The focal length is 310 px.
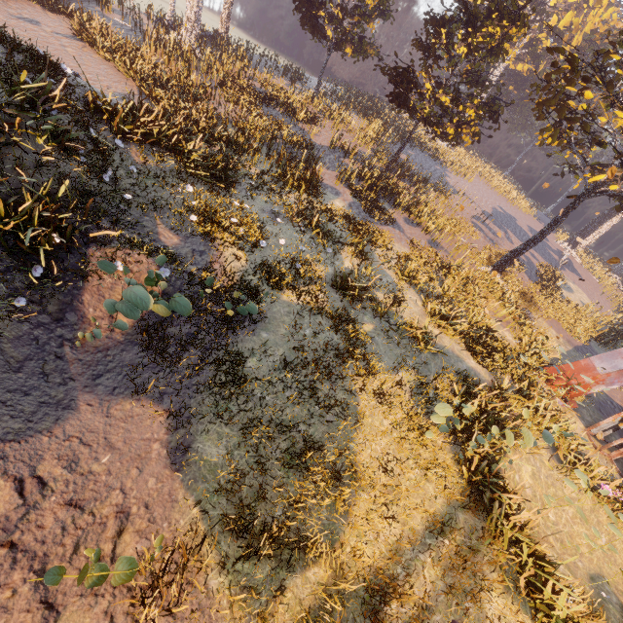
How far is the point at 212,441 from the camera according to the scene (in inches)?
276

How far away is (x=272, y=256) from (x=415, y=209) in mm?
14219

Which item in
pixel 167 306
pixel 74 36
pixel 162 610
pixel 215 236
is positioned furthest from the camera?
pixel 74 36

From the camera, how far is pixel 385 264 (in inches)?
623

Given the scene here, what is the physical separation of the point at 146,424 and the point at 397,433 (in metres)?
6.38

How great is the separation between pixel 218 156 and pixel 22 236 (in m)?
9.78

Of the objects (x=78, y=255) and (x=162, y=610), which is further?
(x=78, y=255)

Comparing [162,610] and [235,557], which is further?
[235,557]

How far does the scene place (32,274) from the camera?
21.2 feet

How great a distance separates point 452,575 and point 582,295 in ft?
110

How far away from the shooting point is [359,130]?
94.3ft

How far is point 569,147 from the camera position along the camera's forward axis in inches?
773

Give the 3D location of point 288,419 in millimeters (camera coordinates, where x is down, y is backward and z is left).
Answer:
(2792, -8086, 594)

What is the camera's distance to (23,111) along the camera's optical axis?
6.58 m

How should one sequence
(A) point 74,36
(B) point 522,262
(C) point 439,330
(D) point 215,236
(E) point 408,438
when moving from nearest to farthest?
(E) point 408,438
(D) point 215,236
(C) point 439,330
(A) point 74,36
(B) point 522,262

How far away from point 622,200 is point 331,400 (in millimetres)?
24950

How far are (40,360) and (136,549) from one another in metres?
4.05

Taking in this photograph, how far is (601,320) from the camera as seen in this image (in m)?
27.2

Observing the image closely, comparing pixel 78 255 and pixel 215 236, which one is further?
pixel 215 236

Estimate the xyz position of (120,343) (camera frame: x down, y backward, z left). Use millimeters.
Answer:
(757, -7457, 4579)

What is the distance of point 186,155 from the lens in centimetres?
1222

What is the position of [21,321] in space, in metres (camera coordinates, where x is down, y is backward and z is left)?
(0.20, -6.16, 5.73)

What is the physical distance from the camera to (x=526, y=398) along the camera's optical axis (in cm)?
1262
